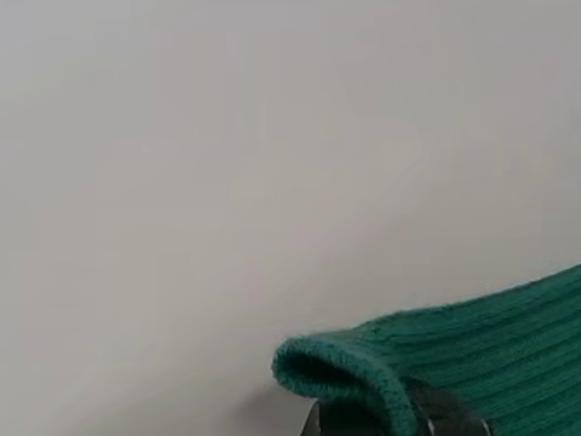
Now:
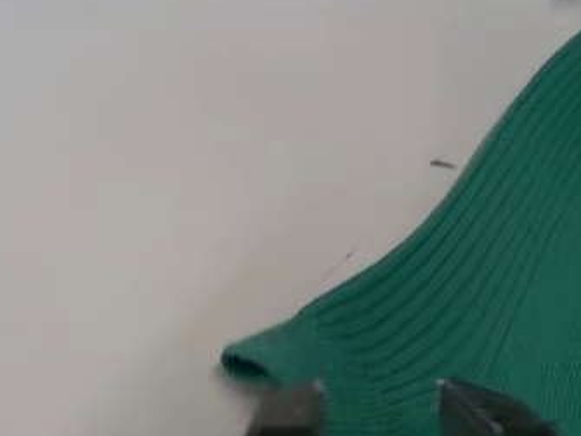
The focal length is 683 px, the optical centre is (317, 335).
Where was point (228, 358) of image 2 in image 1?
moved
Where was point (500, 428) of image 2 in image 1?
on the gripper
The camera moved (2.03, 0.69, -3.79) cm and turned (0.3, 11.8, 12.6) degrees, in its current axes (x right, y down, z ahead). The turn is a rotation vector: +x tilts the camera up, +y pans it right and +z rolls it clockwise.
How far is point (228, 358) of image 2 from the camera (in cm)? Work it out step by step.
Match in image 1: it moved, so can't triangulate
Estimated depth ≈ 12.3 cm
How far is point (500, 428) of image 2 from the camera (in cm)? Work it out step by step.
Match in image 1: it moves with the camera, so can't triangulate
Estimated depth ≈ 7.7 cm
